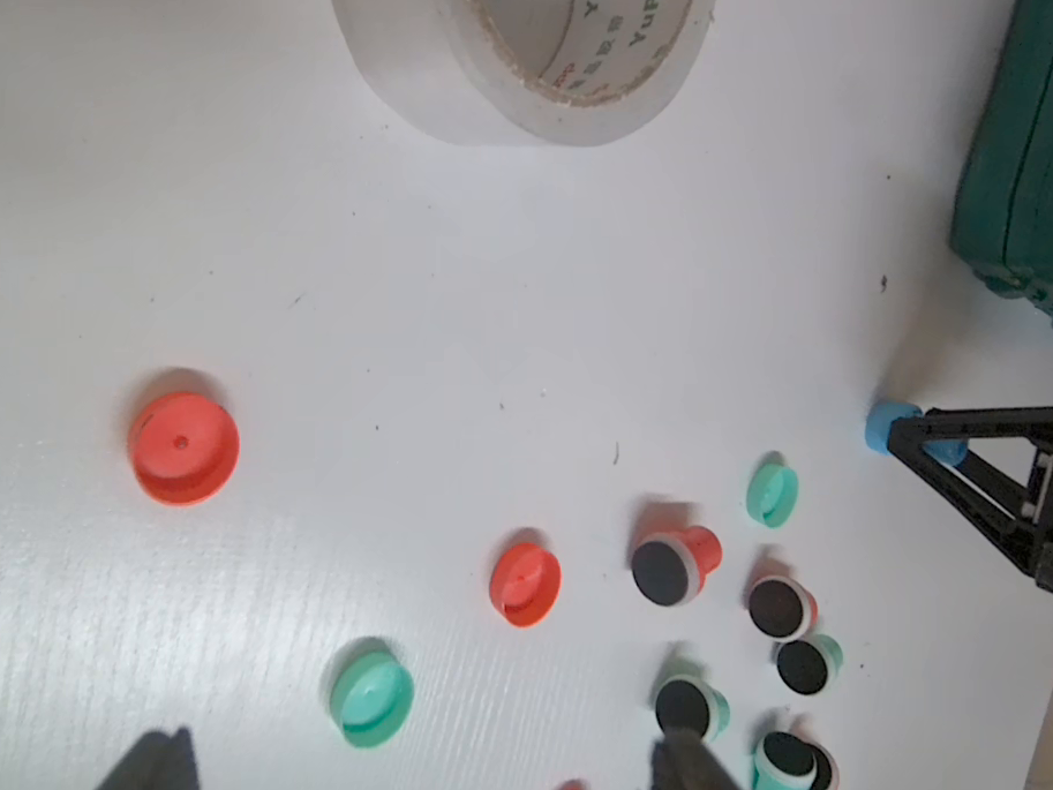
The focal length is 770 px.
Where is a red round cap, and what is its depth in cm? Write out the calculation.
Pixel: (183, 441)
Edges: (183, 392), (183, 504)
Size in pixels = 504 - 392 = 112 px
Real size ≈ 2.7 cm
Depth = focal length * real size / size in pixels = 770 * 2.7 / 112 = 18.6 cm
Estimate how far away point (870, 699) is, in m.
0.44
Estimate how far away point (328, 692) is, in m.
0.24
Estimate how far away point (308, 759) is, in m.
0.24
